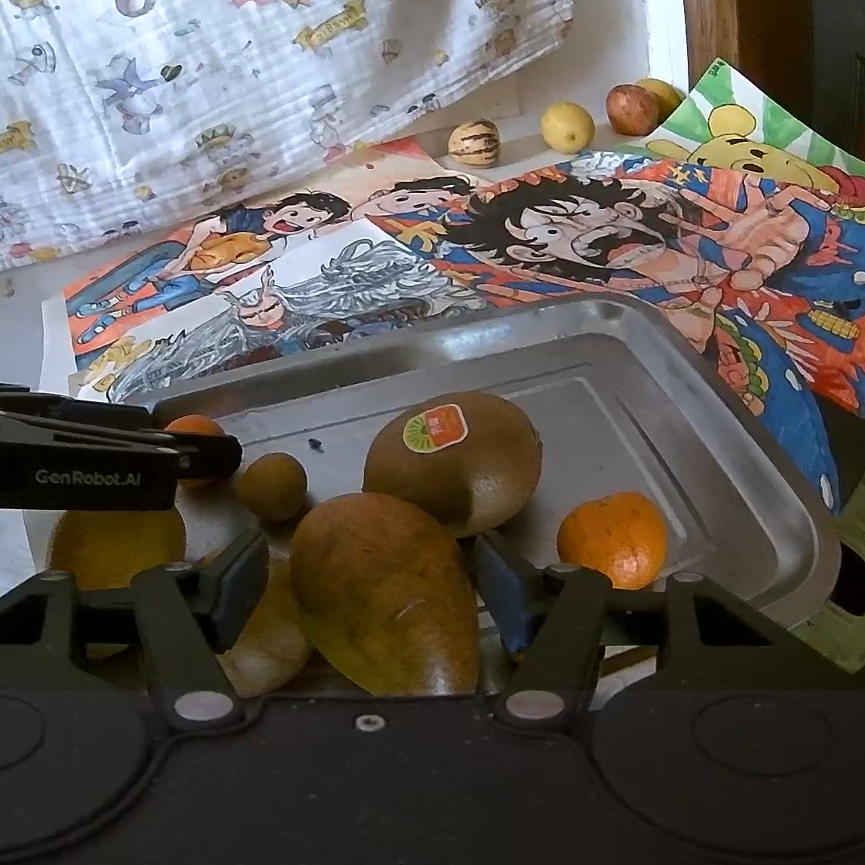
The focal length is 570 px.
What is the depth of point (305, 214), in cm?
49.8
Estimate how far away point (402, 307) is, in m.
0.34
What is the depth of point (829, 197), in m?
0.28
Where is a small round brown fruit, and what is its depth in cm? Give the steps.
Pixel: (270, 488)
Endpoints: (250, 512), (299, 463)
Apparent size = sqrt((299 - 250)^2 + (512 - 463)^2) = 69 px
Actual size ≈ 2.9 cm
Distance = focal length * actual size / apparent size = 570 * 2.9 / 69 = 24.0 cm
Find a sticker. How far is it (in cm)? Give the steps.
Pixel: (433, 430)
Endpoints: (403, 442), (463, 418)
Apparent size = sqrt((463 - 403)^2 + (442 - 418)^2) = 65 px
Actual size ≈ 2.1 cm
Distance = focal length * actual size / apparent size = 570 * 2.1 / 65 = 18.4 cm
